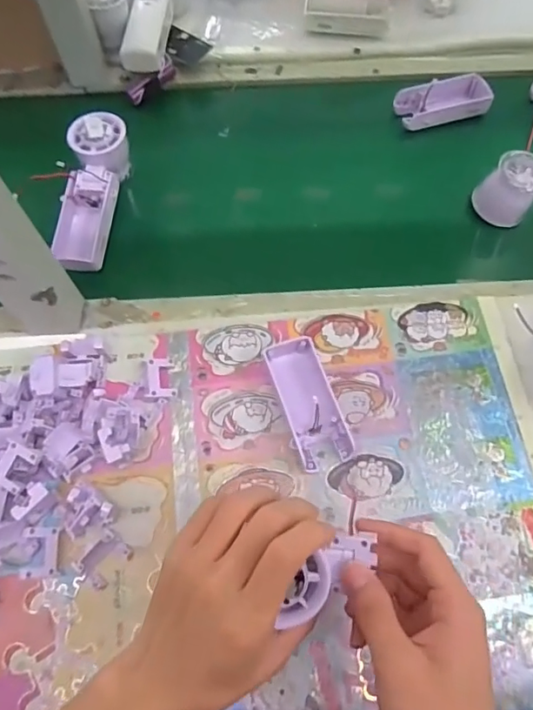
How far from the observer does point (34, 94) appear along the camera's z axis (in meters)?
0.617

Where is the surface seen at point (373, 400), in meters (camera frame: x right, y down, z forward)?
(0.094, 0.040, 0.444)

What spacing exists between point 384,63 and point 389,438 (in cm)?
47.4

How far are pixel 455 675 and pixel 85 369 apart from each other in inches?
12.92

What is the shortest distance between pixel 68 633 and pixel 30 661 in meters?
0.029

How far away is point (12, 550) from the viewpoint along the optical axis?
0.394 meters

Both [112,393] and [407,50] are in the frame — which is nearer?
[112,393]

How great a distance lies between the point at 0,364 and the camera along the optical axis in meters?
0.455

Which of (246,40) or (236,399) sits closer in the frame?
(236,399)

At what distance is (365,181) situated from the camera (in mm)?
556

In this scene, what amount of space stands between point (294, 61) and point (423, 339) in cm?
40.5

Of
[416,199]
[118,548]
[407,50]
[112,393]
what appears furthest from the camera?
[407,50]

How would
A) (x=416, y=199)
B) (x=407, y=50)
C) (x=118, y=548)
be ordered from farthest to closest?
(x=407, y=50) → (x=416, y=199) → (x=118, y=548)

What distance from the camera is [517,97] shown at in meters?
0.606

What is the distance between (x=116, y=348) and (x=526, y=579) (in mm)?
384

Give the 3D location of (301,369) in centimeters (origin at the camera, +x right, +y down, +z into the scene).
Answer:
(3.1, 1.3, 44.9)

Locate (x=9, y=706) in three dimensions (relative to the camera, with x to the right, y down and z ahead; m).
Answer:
(-0.178, 0.243, 0.361)

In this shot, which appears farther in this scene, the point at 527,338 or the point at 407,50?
the point at 407,50

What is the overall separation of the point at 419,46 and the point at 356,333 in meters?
0.414

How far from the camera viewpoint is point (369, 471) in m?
0.420

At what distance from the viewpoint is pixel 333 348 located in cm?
46.1

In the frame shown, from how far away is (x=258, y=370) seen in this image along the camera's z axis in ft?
1.491

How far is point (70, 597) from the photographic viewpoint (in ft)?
1.267
